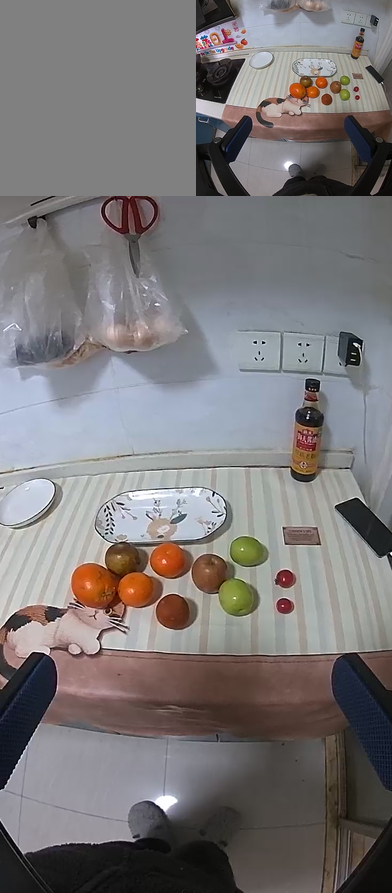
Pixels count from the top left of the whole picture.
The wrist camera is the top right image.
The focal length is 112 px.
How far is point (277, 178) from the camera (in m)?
0.849
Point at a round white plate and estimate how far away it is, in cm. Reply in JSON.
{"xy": [261, 59], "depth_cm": 77.0}
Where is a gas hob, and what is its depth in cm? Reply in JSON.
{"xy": [213, 78], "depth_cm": 66.2}
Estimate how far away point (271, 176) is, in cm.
85.8
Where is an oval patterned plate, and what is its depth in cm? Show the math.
Pixel: (328, 68)
Endpoints: (291, 67), (337, 67)
Apparent size = 337 - 291 = 46 px
Real size: about 28.2 cm
Distance from the camera = focal length * real size / apparent size = 112 * 28.2 / 46 = 68.7 cm
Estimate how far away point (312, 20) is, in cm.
61.9
